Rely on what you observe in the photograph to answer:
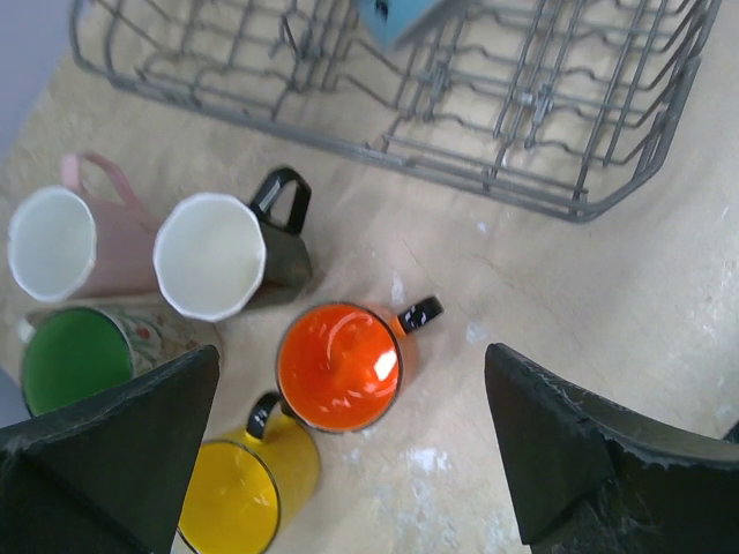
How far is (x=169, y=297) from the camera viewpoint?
0.30 m

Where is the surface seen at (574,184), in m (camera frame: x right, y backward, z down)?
(0.154, -0.345, -0.075)

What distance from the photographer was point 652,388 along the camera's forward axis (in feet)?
1.07

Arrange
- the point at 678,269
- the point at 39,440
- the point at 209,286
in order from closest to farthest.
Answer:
the point at 39,440 → the point at 209,286 → the point at 678,269

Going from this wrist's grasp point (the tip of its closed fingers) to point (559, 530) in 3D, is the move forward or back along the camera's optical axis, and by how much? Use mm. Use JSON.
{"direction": "back", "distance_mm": 57}

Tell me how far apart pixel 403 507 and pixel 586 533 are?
1.054 feet

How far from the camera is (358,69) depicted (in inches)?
15.41

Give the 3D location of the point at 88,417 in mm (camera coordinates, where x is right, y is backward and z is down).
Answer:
(-56, -86, 26)

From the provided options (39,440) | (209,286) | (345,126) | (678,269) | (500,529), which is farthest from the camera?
(345,126)

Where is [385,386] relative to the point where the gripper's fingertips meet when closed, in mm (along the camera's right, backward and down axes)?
(16, -225, 62)

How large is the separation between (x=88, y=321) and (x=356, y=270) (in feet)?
0.68

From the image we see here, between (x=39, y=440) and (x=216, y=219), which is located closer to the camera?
(x=39, y=440)

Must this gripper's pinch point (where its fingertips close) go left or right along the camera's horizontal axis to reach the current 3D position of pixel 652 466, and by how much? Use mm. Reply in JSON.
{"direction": "right", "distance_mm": 46}

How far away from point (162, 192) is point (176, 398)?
1.240ft

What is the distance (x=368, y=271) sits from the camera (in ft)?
1.26

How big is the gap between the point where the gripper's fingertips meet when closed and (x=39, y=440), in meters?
0.09

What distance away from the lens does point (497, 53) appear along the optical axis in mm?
361

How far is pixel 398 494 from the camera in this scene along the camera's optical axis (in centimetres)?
36.9

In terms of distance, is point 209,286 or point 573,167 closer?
point 209,286

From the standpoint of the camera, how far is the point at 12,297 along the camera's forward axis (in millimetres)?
484

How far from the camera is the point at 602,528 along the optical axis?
0.07m

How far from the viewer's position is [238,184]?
41.8 centimetres

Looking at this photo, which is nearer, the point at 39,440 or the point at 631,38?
the point at 39,440

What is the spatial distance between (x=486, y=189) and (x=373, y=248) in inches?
4.11

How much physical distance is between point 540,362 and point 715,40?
0.879 feet

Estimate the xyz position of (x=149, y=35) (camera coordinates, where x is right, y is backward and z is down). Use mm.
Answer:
(-228, -447, -248)

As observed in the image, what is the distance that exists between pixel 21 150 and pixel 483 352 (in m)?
0.53
